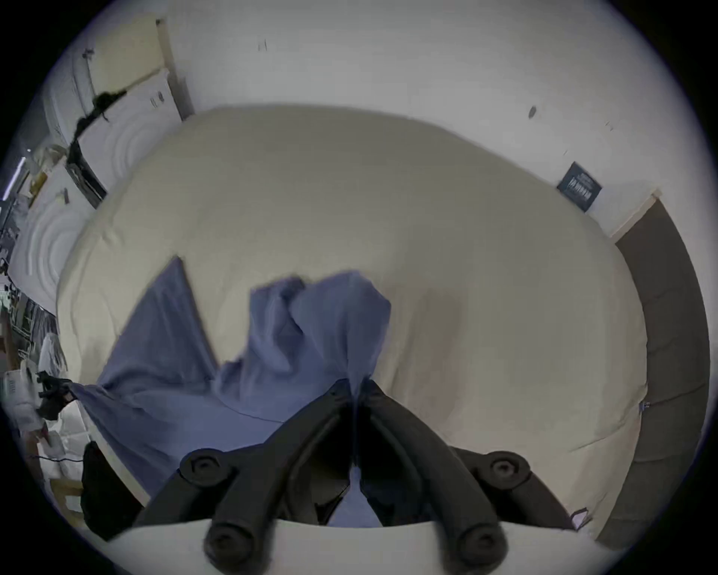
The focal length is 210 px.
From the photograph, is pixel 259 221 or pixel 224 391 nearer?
pixel 224 391

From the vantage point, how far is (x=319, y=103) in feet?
1.975

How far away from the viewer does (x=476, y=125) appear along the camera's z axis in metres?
0.487

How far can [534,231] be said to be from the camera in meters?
0.341

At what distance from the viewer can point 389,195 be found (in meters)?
0.341

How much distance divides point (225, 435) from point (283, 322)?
0.162 m

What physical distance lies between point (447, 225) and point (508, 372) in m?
0.242

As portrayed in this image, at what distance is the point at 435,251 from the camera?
296 millimetres

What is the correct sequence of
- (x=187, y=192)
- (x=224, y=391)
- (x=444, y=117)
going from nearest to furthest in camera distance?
(x=224, y=391) → (x=187, y=192) → (x=444, y=117)

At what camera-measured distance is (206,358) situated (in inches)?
8.45

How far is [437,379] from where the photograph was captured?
0.731 ft

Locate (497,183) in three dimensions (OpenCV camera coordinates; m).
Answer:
(0.340, -0.256, 0.407)

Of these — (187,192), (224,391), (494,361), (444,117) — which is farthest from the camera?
(444,117)

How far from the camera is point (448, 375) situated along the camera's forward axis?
0.224 m

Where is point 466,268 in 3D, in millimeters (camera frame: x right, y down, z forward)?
(158, -29, 287)

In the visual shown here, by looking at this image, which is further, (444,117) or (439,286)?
(444,117)

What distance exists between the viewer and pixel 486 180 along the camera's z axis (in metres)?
0.403

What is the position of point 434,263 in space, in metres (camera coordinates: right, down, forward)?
(0.107, -0.035, 0.287)

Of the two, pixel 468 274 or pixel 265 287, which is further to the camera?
pixel 468 274

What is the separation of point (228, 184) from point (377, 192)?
0.299 meters

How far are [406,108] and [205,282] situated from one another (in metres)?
0.759

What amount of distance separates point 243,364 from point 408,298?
8.61 inches

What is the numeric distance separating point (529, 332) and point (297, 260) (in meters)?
0.354
